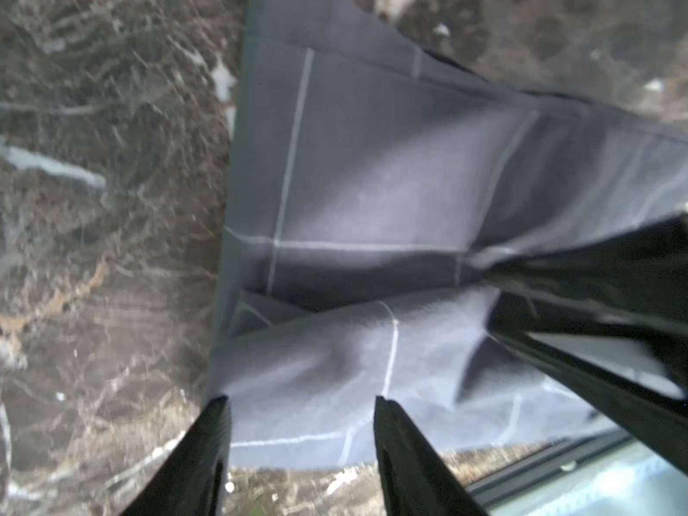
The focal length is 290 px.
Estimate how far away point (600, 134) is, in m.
0.136
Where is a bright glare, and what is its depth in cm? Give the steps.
Location: (613, 482)
Endpoints: (596, 488), (635, 475)
Size in pixels = √((635 - 596)² + (488 - 475)²) = 41 px
True size ≈ 4.4 cm
Depth = focal length × true size / size in pixels = 290 × 4.4 / 41 = 31.1 cm
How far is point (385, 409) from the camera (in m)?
0.087
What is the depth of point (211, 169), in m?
0.116
